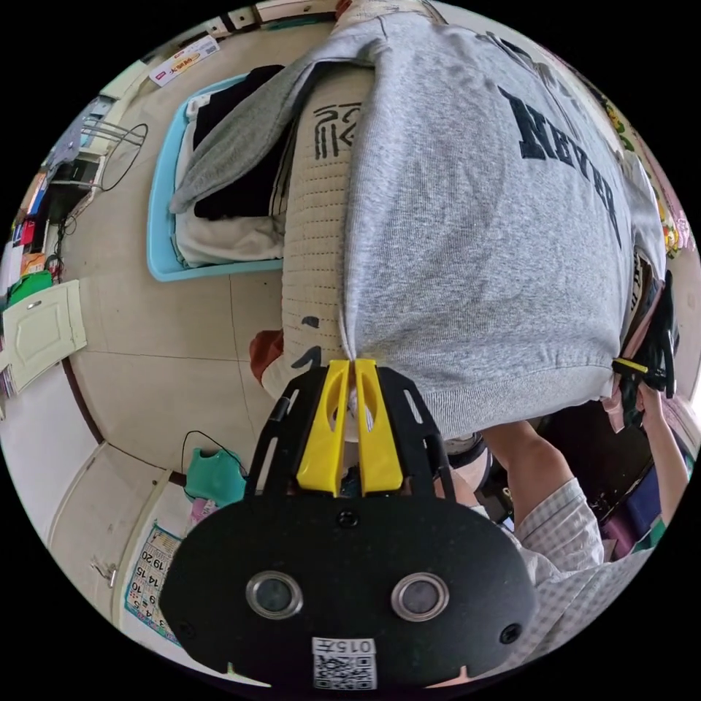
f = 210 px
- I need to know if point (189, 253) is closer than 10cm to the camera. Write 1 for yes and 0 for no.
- 0
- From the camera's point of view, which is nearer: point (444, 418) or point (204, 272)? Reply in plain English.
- It's point (444, 418).
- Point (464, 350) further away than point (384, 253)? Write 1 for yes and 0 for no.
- 1
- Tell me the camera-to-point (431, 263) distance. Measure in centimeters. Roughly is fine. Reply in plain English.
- Maybe 11cm.
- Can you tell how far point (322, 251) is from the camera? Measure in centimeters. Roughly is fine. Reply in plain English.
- It's about 12cm away.
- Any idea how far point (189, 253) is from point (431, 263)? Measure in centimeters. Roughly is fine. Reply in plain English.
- It's about 37cm.
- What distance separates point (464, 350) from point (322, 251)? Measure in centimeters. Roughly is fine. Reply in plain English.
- Roughly 12cm in a straight line.
